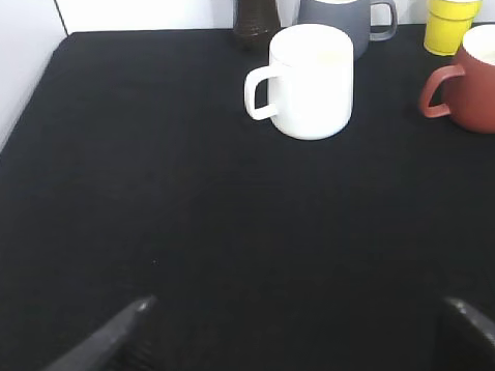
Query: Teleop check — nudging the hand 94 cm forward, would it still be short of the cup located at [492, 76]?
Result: Nope
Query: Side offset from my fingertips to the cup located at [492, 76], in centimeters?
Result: Right by 18.8 cm
